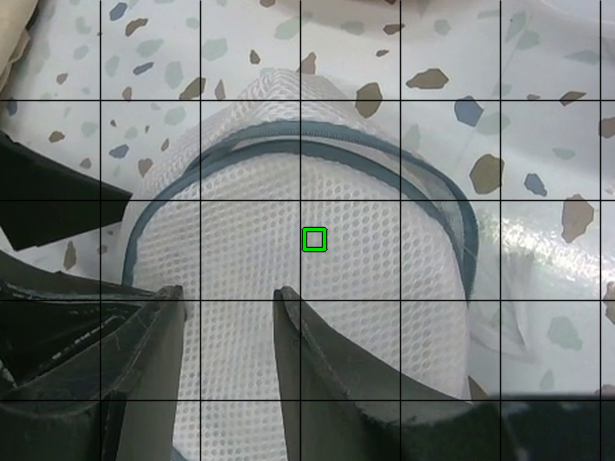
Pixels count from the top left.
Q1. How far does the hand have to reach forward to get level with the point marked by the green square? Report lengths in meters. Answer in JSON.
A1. {"estimate_m": 0.059}

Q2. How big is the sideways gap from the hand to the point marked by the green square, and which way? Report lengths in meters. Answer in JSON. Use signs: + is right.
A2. {"right_m": 0.036}

